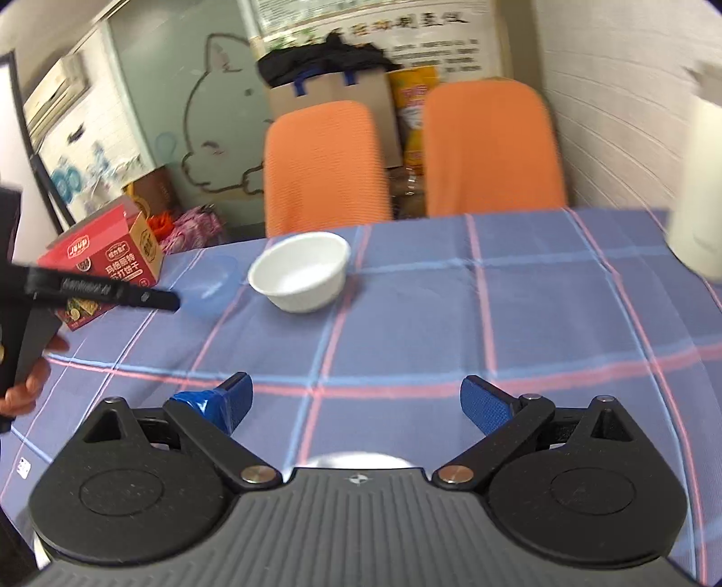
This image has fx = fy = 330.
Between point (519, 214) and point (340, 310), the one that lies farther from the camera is point (519, 214).
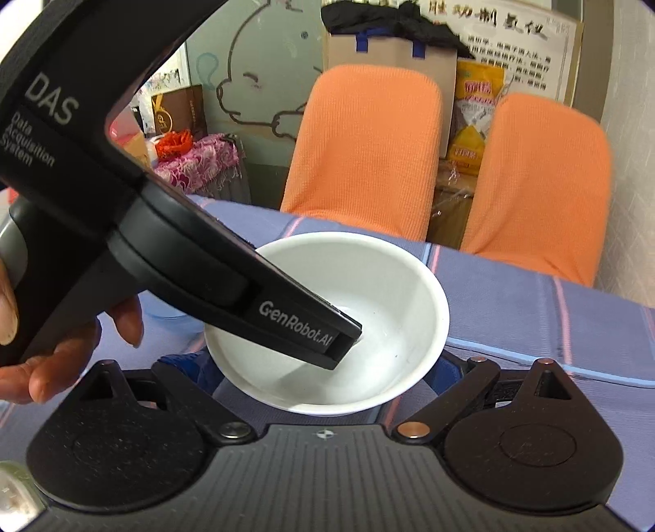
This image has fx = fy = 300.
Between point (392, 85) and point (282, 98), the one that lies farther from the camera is point (282, 98).
